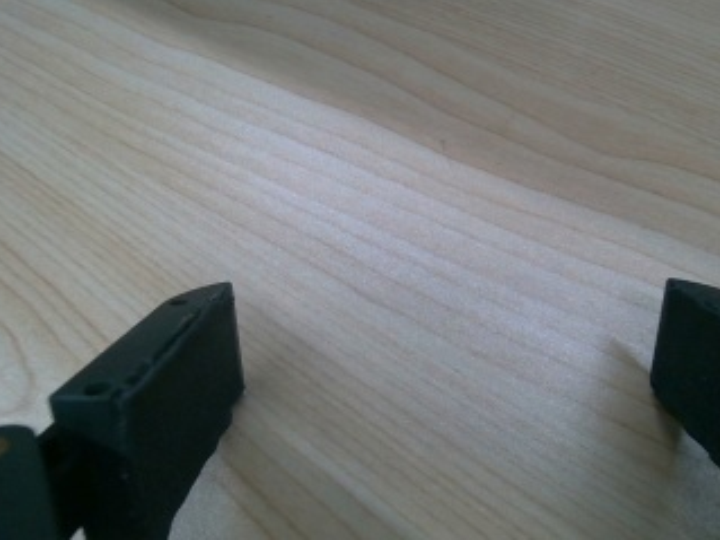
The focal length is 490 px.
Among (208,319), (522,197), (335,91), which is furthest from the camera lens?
(335,91)

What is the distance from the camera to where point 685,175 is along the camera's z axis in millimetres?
120

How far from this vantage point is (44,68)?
0.15m

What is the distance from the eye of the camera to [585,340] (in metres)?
0.10

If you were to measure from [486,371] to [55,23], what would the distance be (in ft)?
0.56

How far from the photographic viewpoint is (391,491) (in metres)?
0.09

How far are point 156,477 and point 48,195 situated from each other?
9.6 centimetres

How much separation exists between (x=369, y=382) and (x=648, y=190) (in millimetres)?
85

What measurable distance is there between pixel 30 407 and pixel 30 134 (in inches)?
3.06

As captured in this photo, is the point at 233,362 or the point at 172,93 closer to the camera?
the point at 233,362

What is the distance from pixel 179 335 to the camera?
0.236 ft

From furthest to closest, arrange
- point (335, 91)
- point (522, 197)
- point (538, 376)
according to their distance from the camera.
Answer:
point (335, 91)
point (522, 197)
point (538, 376)

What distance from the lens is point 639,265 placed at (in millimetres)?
109

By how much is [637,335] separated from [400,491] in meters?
0.06

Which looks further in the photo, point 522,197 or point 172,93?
point 172,93

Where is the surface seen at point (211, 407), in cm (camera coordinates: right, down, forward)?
(-2.3, 2.2, 7.9)

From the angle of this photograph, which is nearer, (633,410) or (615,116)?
(633,410)

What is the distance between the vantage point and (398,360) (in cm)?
10.3

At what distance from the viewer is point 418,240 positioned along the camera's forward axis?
0.12 m

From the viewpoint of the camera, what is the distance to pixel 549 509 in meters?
0.09

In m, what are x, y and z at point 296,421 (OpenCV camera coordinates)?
(-0.012, 0.030, 0.099)

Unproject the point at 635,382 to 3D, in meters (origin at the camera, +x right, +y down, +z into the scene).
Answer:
(0.057, 0.023, 0.097)

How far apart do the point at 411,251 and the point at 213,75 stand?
3.28 inches
